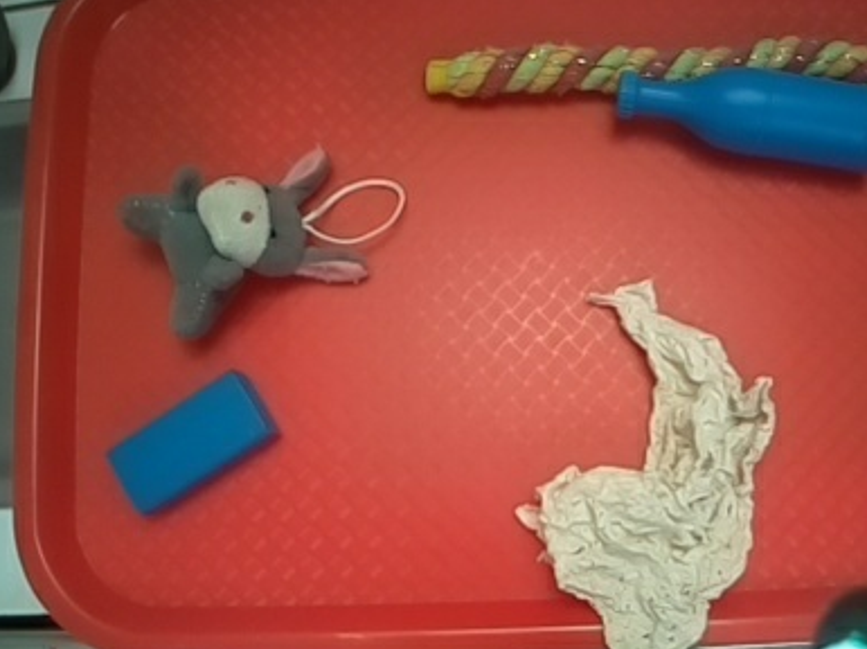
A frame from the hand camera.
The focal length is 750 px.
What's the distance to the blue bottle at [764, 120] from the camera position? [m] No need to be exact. 0.28 m.
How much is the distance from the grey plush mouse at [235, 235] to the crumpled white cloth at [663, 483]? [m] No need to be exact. 0.18 m.
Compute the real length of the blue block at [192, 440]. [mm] 63 mm.
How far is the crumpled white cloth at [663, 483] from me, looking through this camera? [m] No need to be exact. 0.28 m.
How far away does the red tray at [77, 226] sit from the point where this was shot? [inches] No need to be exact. 11 in.
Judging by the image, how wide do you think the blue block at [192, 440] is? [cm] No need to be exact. 3 cm.
